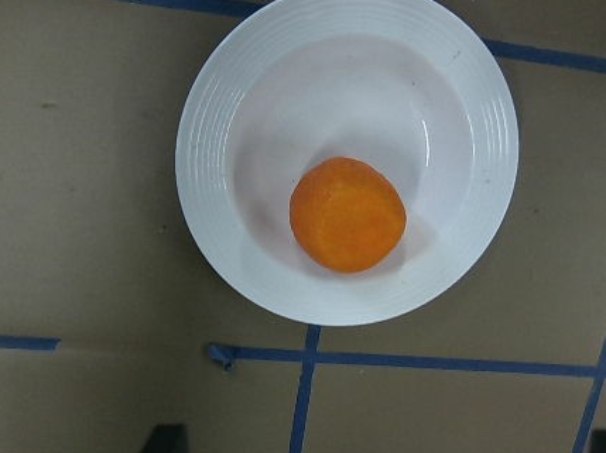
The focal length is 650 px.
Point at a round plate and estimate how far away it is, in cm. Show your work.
Location: (362, 71)
Endpoints: (177, 153), (517, 153)
Apparent span = 517 − 177 = 340 px
True span ≈ 21.9 cm
Depth = focal length × true span ÷ apparent span = 650 × 21.9 ÷ 340 = 41.9 cm
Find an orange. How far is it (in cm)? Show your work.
Location: (346, 212)
Endpoints: (305, 174), (385, 254)
Apparent span = √((385 − 305)² + (254 − 174)²) = 113 px
True span ≈ 7.1 cm
Depth = focal length × true span ÷ apparent span = 650 × 7.1 ÷ 113 = 40.8 cm
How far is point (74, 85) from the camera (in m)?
0.406
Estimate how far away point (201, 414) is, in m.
0.488
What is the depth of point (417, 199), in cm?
45.2
